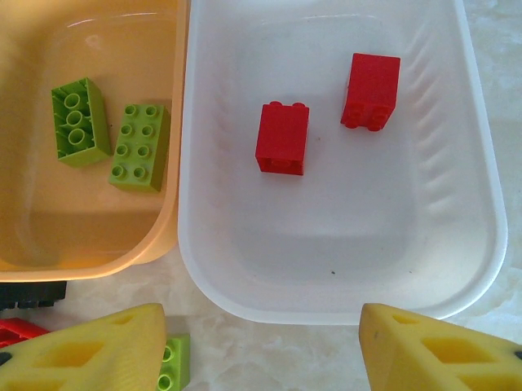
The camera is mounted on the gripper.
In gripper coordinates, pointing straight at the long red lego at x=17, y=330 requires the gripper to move down.
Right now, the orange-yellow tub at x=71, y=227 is 21.0 cm from the gripper tips.
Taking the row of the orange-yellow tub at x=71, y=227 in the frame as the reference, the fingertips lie below it.
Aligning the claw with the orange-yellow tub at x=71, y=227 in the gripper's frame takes 14.5 cm left and 5.3 cm down.
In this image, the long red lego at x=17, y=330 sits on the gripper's left.
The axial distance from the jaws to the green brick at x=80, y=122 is 17.3 cm.
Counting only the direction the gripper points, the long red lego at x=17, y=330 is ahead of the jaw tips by 8.3 cm.
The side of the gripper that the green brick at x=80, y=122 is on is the left.
